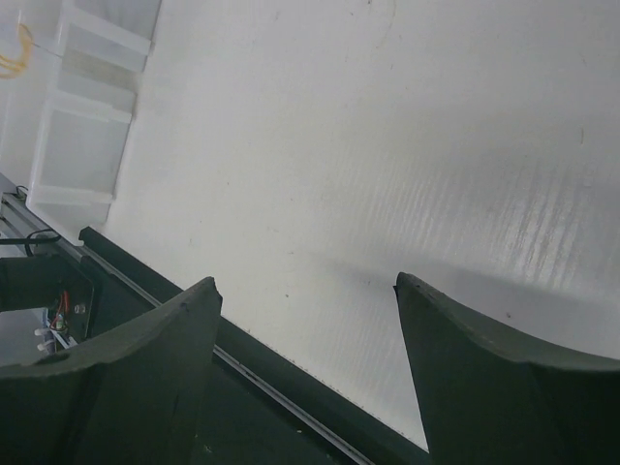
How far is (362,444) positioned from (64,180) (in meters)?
0.347

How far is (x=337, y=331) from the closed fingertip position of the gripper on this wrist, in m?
0.090

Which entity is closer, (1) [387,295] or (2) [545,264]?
(2) [545,264]

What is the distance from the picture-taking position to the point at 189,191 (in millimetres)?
324

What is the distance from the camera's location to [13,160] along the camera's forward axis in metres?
0.406

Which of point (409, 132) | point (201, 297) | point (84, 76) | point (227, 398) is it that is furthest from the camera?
point (84, 76)

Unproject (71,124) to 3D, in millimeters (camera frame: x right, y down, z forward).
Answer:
(-219, -104, 342)

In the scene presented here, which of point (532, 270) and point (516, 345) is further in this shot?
point (532, 270)

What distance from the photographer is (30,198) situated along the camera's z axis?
13.41 inches

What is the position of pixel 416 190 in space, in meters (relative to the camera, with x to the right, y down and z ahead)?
(0.056, -0.025, 0.201)

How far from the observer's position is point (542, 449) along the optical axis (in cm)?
6.2

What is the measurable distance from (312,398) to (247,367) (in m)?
0.060

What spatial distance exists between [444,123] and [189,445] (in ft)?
0.586

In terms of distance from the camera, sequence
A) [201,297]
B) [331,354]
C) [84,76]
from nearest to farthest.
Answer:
1. [201,297]
2. [331,354]
3. [84,76]

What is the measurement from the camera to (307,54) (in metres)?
0.249

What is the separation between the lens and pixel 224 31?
0.303 meters

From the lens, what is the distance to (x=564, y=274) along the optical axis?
159 mm

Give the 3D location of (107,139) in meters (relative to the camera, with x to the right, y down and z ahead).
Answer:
(-0.205, -0.099, 0.376)

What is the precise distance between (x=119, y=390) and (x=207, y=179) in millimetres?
255

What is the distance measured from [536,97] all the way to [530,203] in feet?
0.157

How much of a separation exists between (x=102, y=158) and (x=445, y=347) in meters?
0.391

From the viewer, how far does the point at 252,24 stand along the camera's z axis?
283 mm

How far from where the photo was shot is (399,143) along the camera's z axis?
0.207m

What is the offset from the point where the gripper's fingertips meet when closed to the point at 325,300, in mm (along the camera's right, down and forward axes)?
(11, 21, 85)

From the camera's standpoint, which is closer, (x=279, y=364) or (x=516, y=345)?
(x=516, y=345)

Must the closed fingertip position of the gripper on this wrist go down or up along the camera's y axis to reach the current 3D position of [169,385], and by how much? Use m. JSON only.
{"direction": "down", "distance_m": 0.020}

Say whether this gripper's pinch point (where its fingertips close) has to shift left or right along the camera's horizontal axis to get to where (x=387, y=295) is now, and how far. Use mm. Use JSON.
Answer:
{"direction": "right", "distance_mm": 44}
